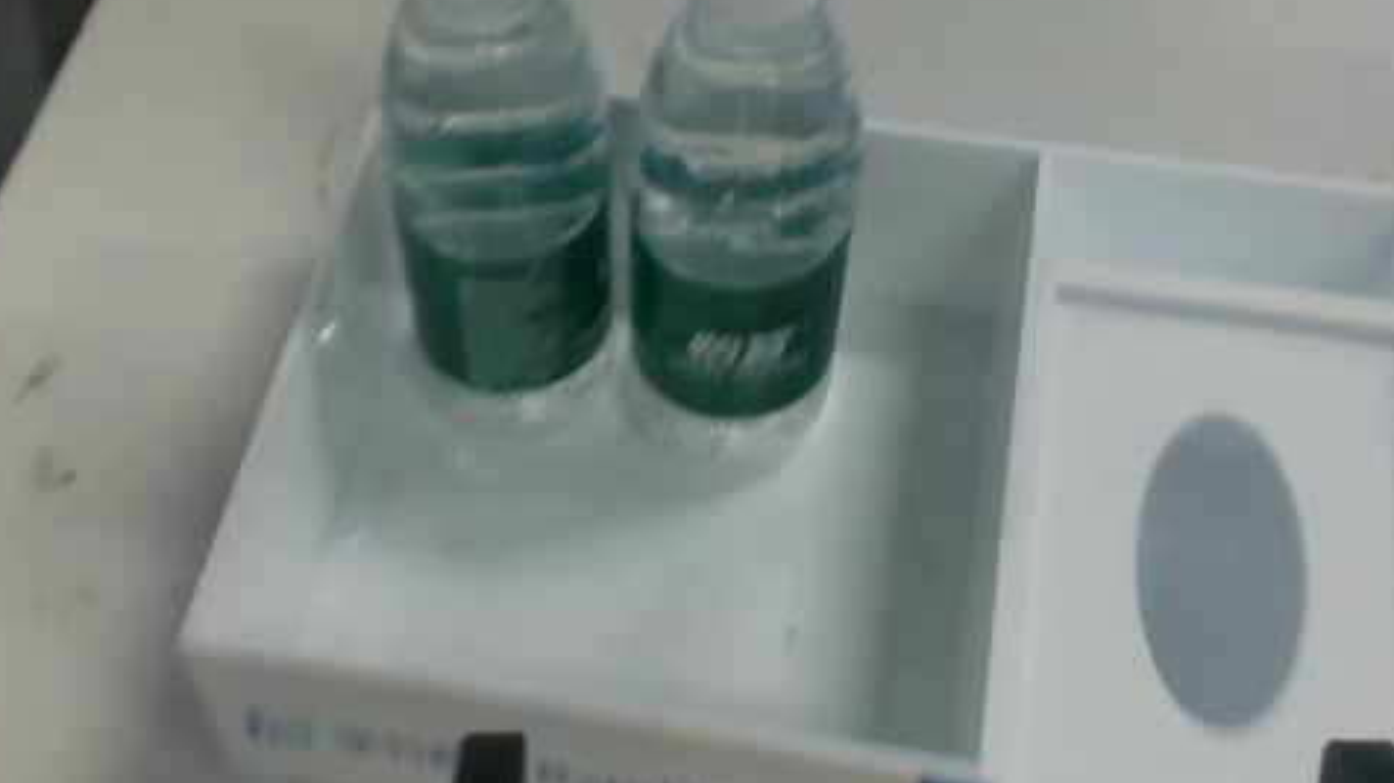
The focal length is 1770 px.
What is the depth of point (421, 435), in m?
0.538
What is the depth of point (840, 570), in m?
0.510
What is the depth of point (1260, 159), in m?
0.591
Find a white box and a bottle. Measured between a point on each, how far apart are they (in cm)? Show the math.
White box: at (867, 749), depth ≈ 40.4 cm
Bottle: at (743, 189), depth ≈ 43.3 cm
Gap in the image plane ≈ 13.5 cm
Depth gap = 43.3 - 40.4 = 2.9 cm
Total distance = sqrt(gap in the image plane^2 + depth gap^2) = sqrt(13.5^2 + 2.9^2) = 13.8 cm
